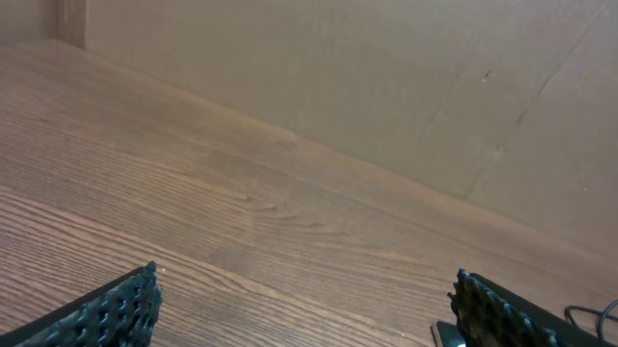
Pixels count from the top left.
How long would a straight line from the spot at pixel (215, 191) to the brown cardboard wall near (386, 78) be?
Options: 36.4 cm | 155.5 cm | 59.0 cm | 95.8 cm
Answer: 36.4 cm
Is it more than 30 cm from the camera to the brown cardboard wall near (386, 78)?
Options: Yes | No
Answer: Yes
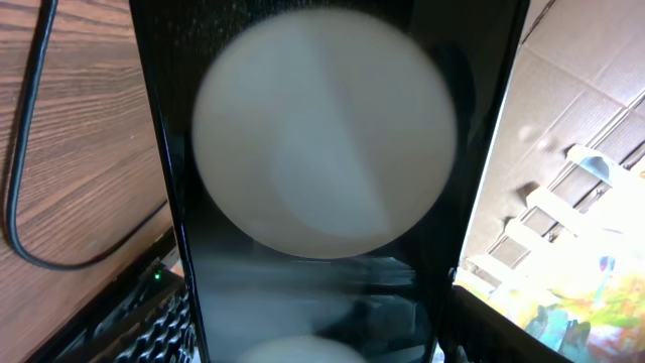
How long would a straight line from the spot at pixel (549, 82) to the spot at pixel (187, 166) be?
Options: 234.8 cm | 147.5 cm | 373.7 cm | 92.6 cm
Answer: 92.6 cm
Is it more than 3.9 cm from the camera to the spot at pixel (293, 273)?
Options: Yes | No
Answer: Yes
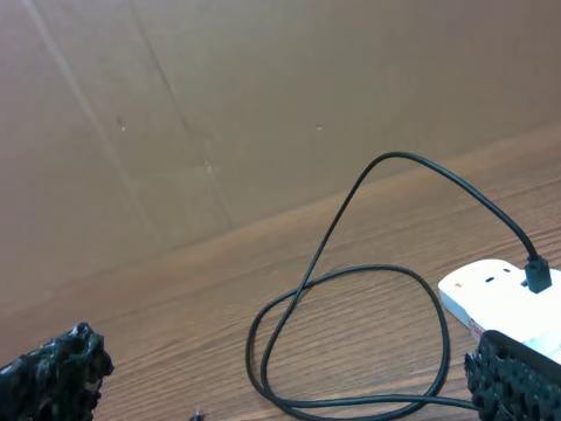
How long would a straight line from the strip near (473, 283) to the spot at pixel (32, 371) be?
Options: 31.8 cm | 68.8 cm
Answer: 31.8 cm
Is it more than 80 cm from the camera to the strip near (473, 283)?
Options: No | Yes
Answer: No
